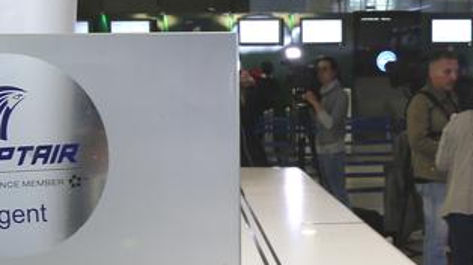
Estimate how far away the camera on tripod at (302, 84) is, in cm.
695.7
